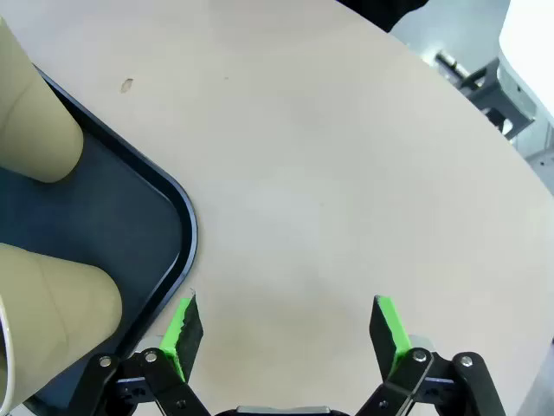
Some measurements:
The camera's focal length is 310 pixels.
Is the spot at pixel [440, 347] at less than 20 in from the camera?
[1] Yes
[2] No
[1] Yes
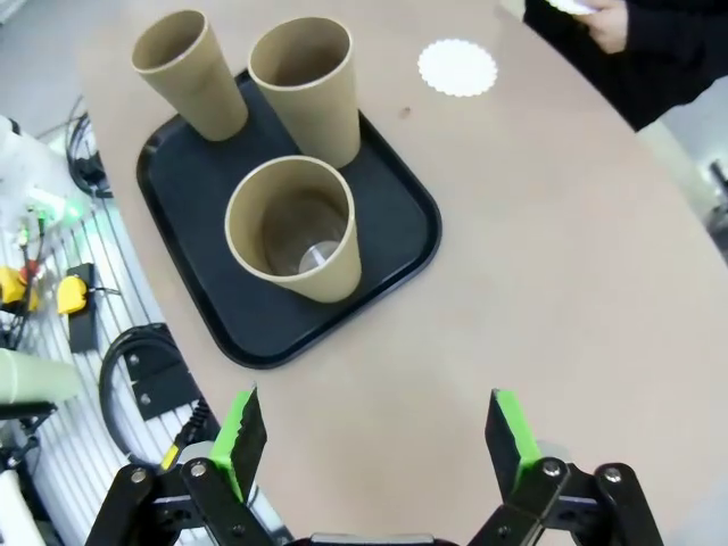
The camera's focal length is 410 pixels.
Is the spot at pixel [498, 402] at less than 10 in from the camera?
[1] Yes
[2] No
[1] Yes
